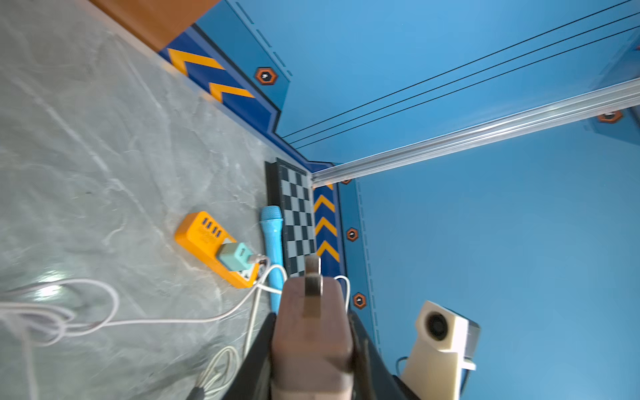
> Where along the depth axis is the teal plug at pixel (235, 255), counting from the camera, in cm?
33.6 centimeters.
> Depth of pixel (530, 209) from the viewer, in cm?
57.5 centimeters.
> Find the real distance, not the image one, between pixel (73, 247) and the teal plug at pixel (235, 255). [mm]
173 millimeters.
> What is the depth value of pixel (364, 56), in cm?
42.1 centimeters.
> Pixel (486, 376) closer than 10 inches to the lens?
No.
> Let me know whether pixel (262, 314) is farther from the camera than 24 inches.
No.
